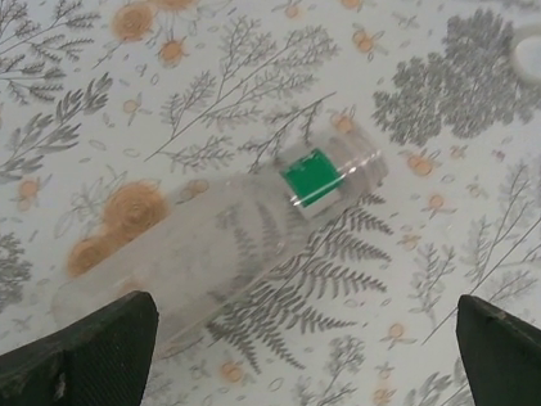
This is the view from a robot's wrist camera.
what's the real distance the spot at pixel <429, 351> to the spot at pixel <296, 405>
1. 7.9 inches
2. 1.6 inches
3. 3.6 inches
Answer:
3.
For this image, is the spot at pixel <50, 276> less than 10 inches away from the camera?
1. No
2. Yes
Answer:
1.
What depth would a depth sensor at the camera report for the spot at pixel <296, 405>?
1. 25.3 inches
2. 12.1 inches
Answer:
2.
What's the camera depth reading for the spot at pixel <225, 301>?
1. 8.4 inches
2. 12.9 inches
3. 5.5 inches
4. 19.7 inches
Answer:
2.
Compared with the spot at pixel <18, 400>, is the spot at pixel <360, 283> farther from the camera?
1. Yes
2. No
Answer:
1.
